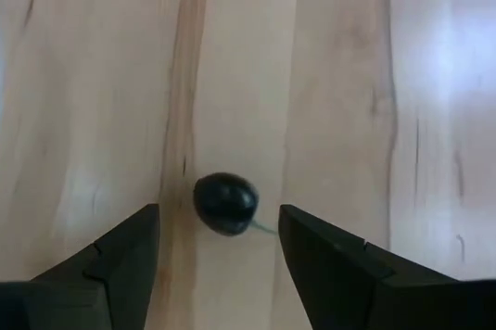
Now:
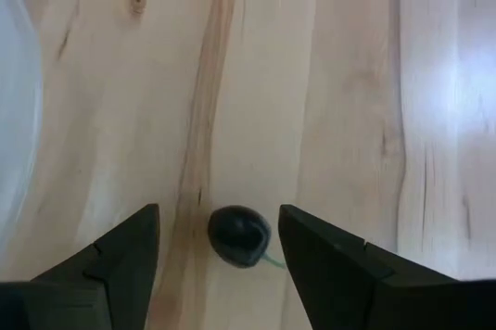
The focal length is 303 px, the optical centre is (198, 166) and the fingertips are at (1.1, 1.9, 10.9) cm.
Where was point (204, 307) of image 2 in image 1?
[193, 279]
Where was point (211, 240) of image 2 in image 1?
[198, 210]
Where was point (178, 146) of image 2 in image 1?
[159, 115]
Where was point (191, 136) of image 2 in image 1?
[172, 104]
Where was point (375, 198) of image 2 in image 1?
[366, 159]
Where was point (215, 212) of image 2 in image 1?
[200, 181]
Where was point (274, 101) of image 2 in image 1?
[258, 62]
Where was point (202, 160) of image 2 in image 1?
[185, 130]
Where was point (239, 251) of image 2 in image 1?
[227, 219]
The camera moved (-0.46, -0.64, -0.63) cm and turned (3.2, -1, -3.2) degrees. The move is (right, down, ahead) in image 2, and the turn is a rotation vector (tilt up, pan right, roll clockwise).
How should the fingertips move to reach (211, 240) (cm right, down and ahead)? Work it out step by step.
Same point in image 1: (198, 210)
Lens distortion: small
Corrected for the turn = (198, 210) rotated by (-3.2, 1, 3.2) degrees = (200, 228)
Shift in y = 228 - 240 = -12 px
Pixels from centre = 228 - 166 = 62 px
Depth = (focal length * move down - pixels from centre * move ahead) / shift = (303 * (-0.64) - 62 * (-0.63)) / (-12) = (-193.92 - (-39.06)) / (-12) = -154.86 / (-12) = 12.9 cm
Right of the camera = (x - centre x) * depth / focal length = (211 - 198) * 12.9 / 303 = 0.6 cm
Down from the camera = (y - centre y) * depth / focal length = (240 - 166) * 12.9 / 303 = 3.2 cm
From the fingertips = (right, down, depth) - fingertips = (0.6, 3.2, 12.9) - (1.1, 1.9, 10.9) = (-0.5, 1.3, 2.0) cm
Is that point where the fingertips would close? no
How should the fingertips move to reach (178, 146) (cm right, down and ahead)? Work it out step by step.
Same point in image 1: (159, 115)
Lens distortion: small
Corrected for the turn = (159, 115) rotated by (-3.2, 1, 3.2) degrees = (167, 130)
Shift in y = 130 - 146 = -16 px
Pixels from centre = 130 - 166 = -36 px
Depth = (focal length * move down - pixels from centre * move ahead) / shift = (303 * (-0.64) - (-36) * (-0.63)) / (-16) = (-193.92 - 22.68) / (-16) = -216.6 / (-16) = 13.5 cm
Right of the camera = (x - centre x) * depth / focal length = (178 - 198) * 13.5 / 303 = -0.9 cm
Down from the camera = (y - centre y) * depth / focal length = (146 - 166) * 13.5 / 303 = -0.9 cm
From the fingertips = (right, down, depth) - fingertips = (-0.9, -0.9, 13.5) - (1.1, 1.9, 10.9) = (-2.0, -2.8, 2.6) cm
Is that point where the fingertips would close? no
